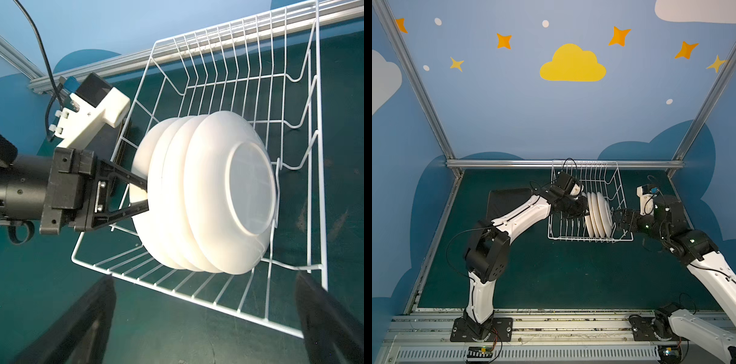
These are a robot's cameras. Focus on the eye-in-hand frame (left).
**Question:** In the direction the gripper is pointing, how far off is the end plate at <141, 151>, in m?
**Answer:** 0.166 m forward.

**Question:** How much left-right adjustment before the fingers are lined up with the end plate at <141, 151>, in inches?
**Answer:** My estimate is 2.7 in left.

